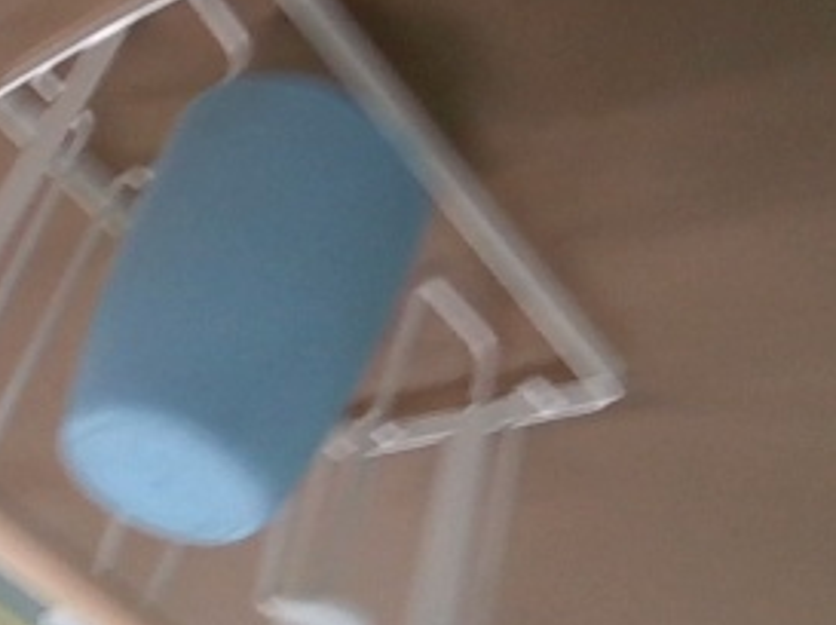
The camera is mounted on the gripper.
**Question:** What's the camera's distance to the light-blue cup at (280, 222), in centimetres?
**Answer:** 31.2 centimetres.

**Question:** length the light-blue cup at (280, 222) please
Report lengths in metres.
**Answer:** 0.133 metres.

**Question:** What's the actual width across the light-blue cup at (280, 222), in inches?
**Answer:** 2.8 inches.

